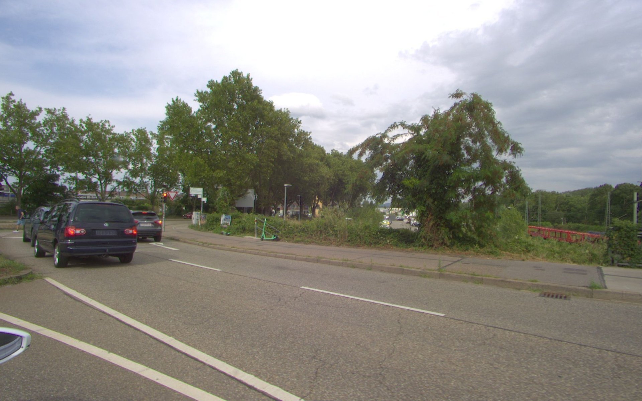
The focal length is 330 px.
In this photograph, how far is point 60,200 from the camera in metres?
47.2

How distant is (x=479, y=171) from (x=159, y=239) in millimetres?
15531

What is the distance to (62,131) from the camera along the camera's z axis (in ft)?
144

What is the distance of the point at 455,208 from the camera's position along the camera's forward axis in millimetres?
12460

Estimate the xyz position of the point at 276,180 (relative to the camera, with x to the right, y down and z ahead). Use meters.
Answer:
(-8.11, -4.60, 59.74)

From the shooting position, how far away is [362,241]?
1465cm

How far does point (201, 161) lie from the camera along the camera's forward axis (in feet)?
132

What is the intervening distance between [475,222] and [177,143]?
40.6m

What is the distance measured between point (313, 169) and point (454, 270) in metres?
60.2

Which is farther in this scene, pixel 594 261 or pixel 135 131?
pixel 135 131

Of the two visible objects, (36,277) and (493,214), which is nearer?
(36,277)

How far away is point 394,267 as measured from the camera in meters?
9.17

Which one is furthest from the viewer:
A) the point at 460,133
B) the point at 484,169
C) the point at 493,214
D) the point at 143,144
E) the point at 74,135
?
the point at 143,144

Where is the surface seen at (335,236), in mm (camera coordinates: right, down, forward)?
(664, 1379, 15968)

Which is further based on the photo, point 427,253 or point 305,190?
point 305,190

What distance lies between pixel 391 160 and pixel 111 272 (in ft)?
34.3

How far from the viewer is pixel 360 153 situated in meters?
15.6

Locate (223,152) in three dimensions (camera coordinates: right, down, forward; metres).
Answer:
(-13.22, -6.98, 44.34)

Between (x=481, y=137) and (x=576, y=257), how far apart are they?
14.3 feet

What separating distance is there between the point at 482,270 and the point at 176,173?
67.1 meters

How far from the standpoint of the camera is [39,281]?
6648mm

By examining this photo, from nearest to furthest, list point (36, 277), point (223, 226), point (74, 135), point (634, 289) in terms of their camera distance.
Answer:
1. point (634, 289)
2. point (36, 277)
3. point (223, 226)
4. point (74, 135)

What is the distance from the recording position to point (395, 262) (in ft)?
32.2
